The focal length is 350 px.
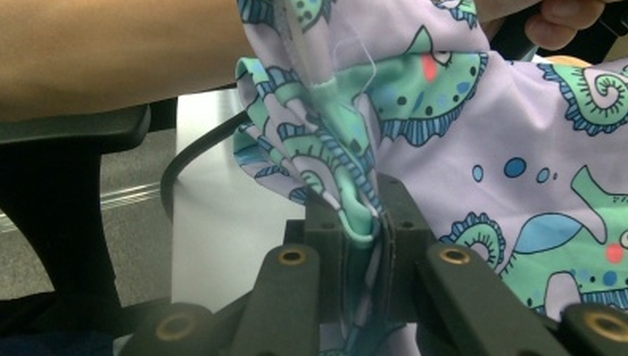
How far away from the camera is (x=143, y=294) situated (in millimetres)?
1011

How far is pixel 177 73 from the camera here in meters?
0.207

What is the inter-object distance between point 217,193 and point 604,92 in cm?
25.6

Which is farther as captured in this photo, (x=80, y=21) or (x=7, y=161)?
(x=7, y=161)

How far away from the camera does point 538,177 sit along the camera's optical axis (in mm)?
132

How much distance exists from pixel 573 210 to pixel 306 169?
0.120m

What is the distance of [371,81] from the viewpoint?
0.320 ft

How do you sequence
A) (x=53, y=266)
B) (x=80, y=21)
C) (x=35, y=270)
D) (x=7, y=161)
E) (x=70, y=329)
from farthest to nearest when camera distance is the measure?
(x=35, y=270) > (x=53, y=266) > (x=70, y=329) > (x=7, y=161) > (x=80, y=21)

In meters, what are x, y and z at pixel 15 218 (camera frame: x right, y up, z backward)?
(-0.298, -0.040, -0.347)

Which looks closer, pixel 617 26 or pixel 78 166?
pixel 617 26

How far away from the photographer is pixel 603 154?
0.437ft

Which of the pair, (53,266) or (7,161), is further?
(53,266)

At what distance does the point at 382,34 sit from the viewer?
0.093 meters

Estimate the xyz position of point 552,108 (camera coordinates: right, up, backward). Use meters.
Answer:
(0.087, 0.025, -0.123)

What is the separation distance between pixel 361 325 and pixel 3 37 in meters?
0.240

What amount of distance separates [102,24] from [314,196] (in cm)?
17.6

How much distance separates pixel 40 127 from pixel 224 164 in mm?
150

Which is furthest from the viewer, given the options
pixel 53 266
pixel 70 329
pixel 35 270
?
pixel 35 270

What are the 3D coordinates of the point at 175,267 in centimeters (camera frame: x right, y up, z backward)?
(-9.4, -6.1, -23.6)

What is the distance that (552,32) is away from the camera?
0.603 ft

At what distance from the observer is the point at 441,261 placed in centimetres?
6.9

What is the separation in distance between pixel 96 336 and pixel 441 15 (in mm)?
388

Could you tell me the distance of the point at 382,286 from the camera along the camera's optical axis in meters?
0.083
